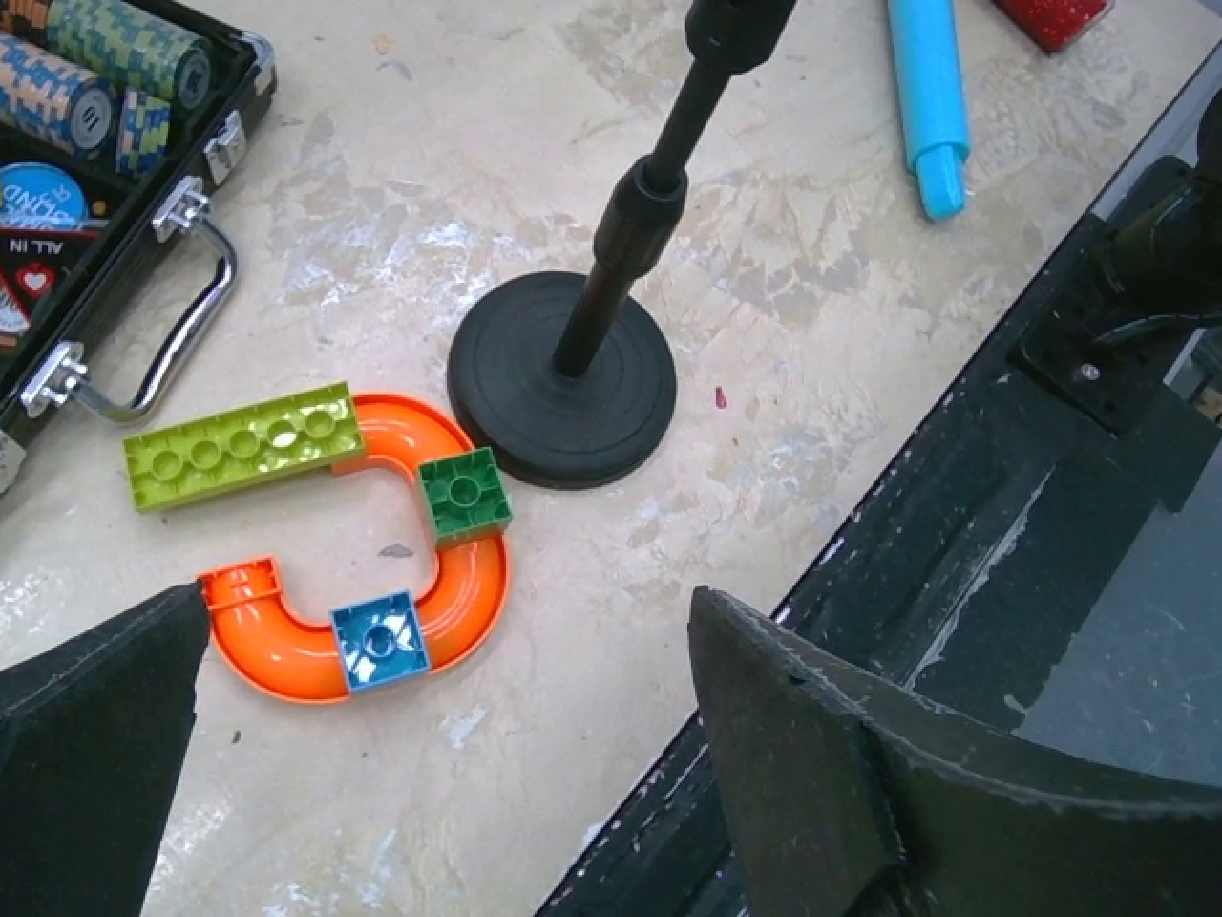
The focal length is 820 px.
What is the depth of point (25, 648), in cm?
32.6
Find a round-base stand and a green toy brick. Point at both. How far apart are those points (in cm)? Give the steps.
Round-base stand: pixel (571, 430), depth ~ 37.5 cm
Green toy brick: pixel (224, 453), depth ~ 34.2 cm
Gap across the image ~ 14.8 cm
Depth gap = 37.5 - 34.2 = 3.3 cm
Total distance = sqrt(gap across the image**2 + depth gap**2) = sqrt(14.8**2 + 3.3**2) = 15.2 cm
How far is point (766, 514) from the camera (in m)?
0.390
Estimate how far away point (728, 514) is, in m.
0.387
